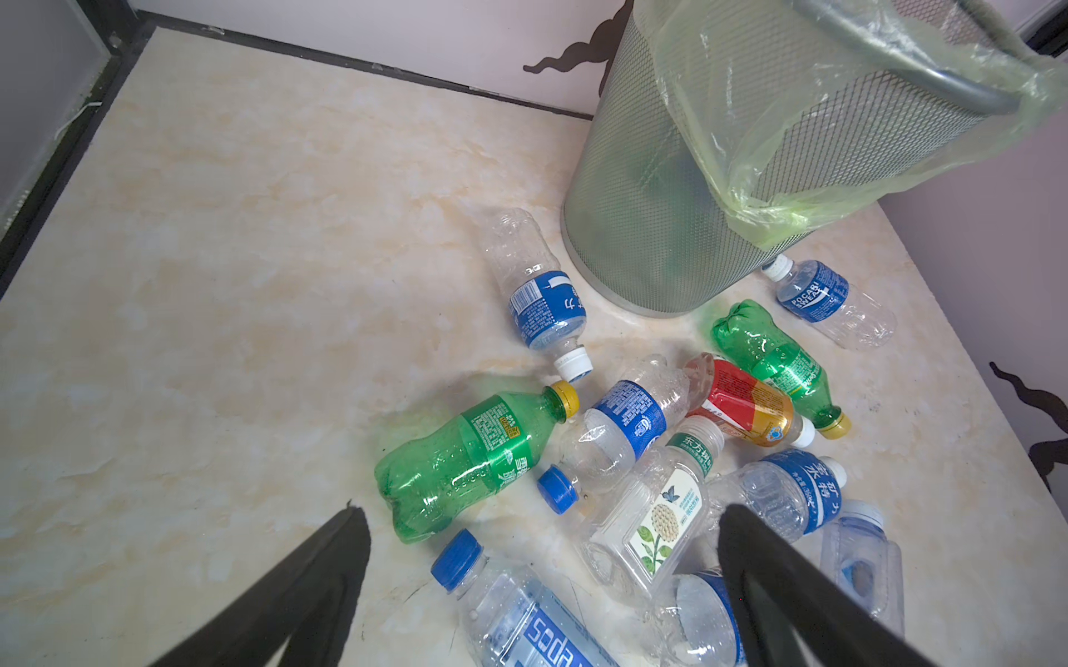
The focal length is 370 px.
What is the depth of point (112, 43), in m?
0.413
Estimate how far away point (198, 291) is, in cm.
30.3
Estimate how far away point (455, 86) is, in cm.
51.8
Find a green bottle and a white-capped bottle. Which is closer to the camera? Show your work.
Green bottle: at (450, 468), depth ≈ 25.3 cm
White-capped bottle: at (547, 309), depth ≈ 32.3 cm
Depths: 25.3 < 32.3
Answer: green bottle
